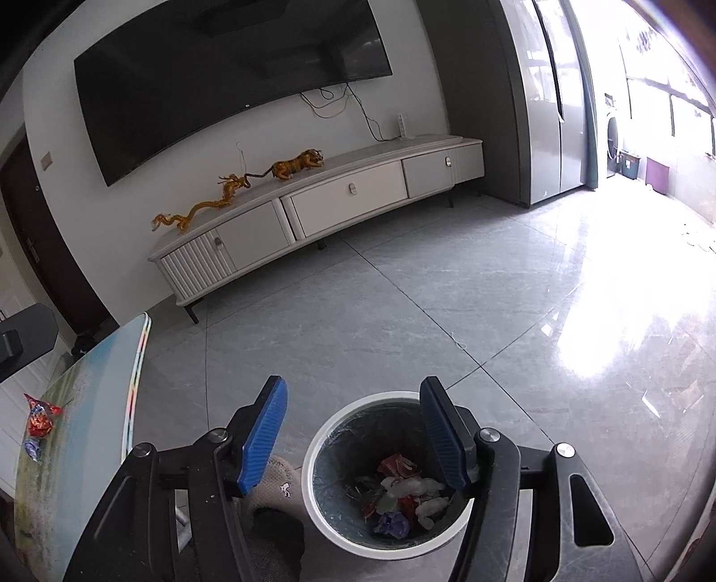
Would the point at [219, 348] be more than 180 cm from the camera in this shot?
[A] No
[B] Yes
[A] No
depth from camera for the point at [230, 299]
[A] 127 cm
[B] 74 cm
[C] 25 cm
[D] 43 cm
[A] 127 cm
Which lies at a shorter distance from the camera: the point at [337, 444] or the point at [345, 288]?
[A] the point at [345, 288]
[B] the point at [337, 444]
[B] the point at [337, 444]
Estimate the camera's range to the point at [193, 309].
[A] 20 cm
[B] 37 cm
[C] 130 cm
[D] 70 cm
[C] 130 cm
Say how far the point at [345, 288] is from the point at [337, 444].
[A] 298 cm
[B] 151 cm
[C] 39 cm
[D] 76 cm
[D] 76 cm
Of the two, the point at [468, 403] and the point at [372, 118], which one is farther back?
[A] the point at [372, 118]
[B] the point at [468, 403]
[A] the point at [372, 118]
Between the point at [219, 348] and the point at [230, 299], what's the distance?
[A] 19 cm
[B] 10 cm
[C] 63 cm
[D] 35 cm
[D] 35 cm
